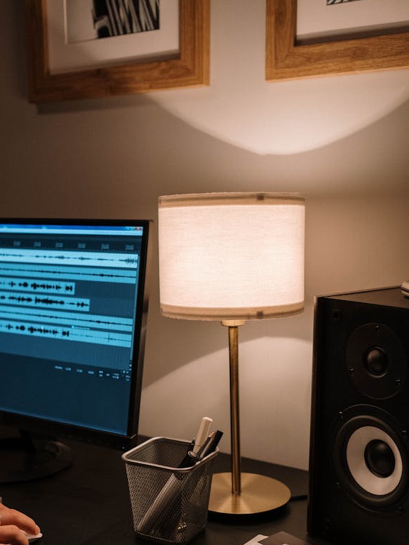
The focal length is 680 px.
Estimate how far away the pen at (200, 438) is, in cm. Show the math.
Edges: (208, 417), (195, 455)
True span parallel to the image plane ≈ 6.1 cm
Apparent span = √((208 - 195)² + (455 - 417)²) = 40 px
Distance = focal length × true span / apparent span = 680 × 6.1 / 40 = 103.7 cm
